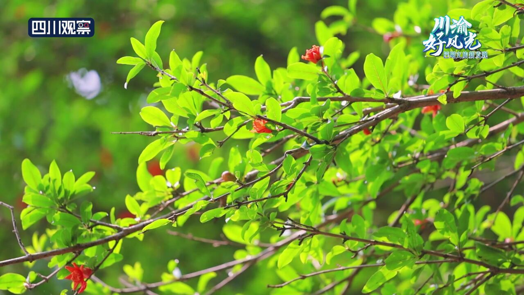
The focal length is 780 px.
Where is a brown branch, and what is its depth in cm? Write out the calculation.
Position in the image: (350, 267)
Endpoints: (269, 284), (451, 259)
Size in pixels = √((451 - 269)² + (284 - 259)²) = 184 px
Actual size ≈ 23.3 cm
Depth = focal length × actual size / size in pixels = 780 × 23.3 / 184 = 98.8 cm
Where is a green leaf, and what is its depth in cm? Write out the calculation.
Position in the image: (376, 72)
Endpoints: (368, 54), (385, 93)
Size in pixels = √((385 - 368)² + (93 - 54)²) = 43 px
Actual size ≈ 4.7 cm
Depth = focal length × actual size / size in pixels = 780 × 4.7 / 43 = 85.3 cm
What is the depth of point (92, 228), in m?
0.932
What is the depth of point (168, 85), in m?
0.838
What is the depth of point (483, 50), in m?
0.883
